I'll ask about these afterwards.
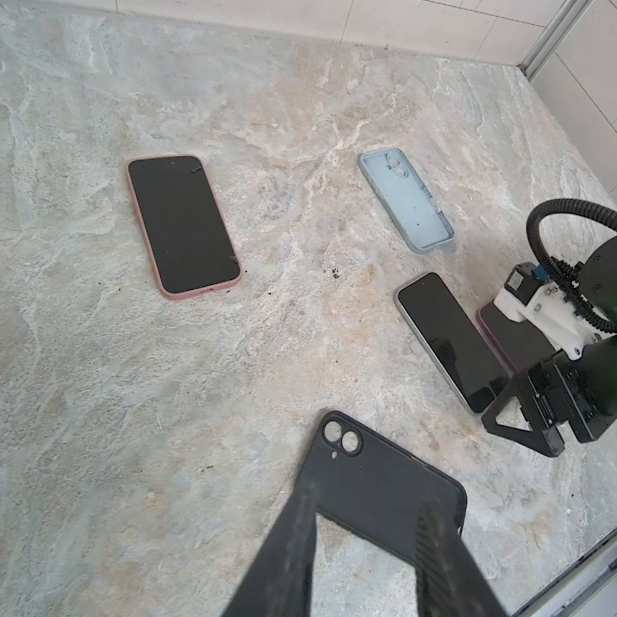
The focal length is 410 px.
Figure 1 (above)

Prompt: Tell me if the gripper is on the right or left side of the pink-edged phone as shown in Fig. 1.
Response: right

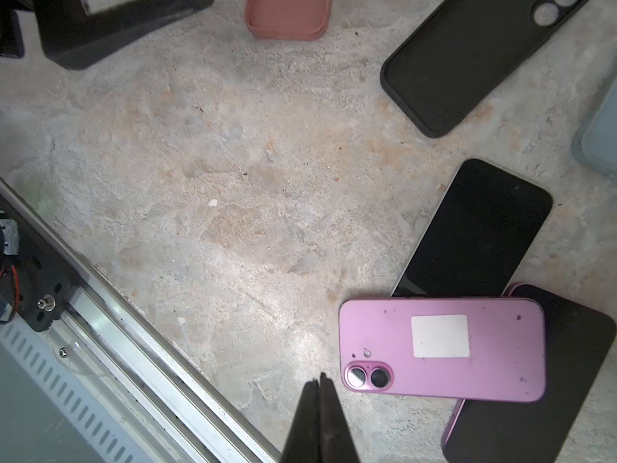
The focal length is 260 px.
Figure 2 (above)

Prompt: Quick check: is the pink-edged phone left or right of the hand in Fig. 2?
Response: right

